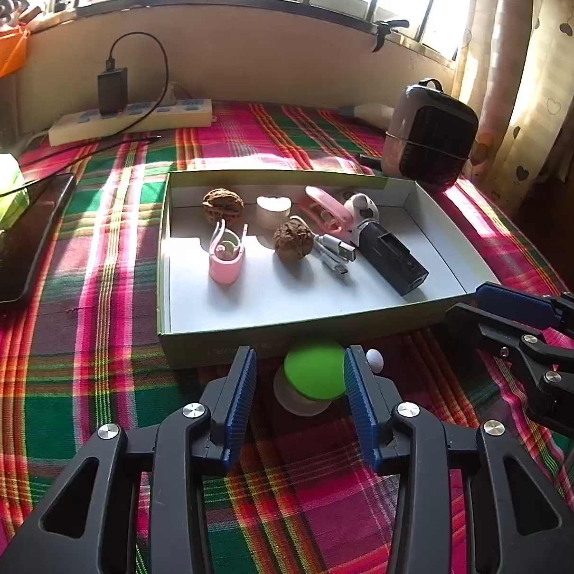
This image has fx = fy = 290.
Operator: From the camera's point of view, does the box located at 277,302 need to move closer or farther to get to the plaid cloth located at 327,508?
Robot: closer
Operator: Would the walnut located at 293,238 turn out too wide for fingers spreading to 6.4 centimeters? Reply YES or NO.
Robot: NO
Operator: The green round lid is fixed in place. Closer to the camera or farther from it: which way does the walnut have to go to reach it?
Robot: closer
